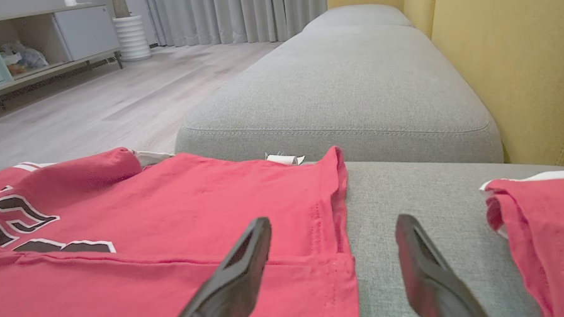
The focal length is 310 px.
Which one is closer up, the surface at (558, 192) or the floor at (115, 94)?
The surface at (558, 192).
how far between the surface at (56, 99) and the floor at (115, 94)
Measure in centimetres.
About 39.0 cm.
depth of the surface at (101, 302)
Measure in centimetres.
About 16.4 cm.
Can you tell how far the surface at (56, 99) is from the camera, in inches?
About 87.8 in.
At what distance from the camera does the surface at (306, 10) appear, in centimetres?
About 331.6 cm.
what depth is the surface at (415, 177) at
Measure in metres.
About 0.263 m.
